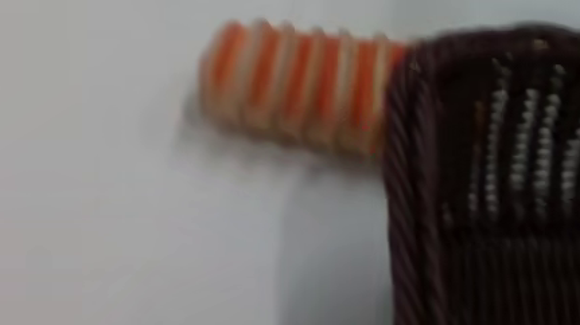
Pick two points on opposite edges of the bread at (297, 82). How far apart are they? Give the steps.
Actual span ≈ 5.7 cm
Endpoints: (285, 143), (308, 31)
Apparent span = √((308 − 285)² + (143 − 31)²) = 114 px
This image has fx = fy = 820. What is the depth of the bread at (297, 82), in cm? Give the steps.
Depth = focal length × actual span / apparent span = 820 × 5.7 / 114 = 41.0 cm
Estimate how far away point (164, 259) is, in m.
0.355
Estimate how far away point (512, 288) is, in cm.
35.7
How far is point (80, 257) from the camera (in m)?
0.354
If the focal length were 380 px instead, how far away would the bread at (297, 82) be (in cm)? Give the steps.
Depth = focal length × actual span / apparent span = 380 × 5.7 / 114 = 19.0 cm
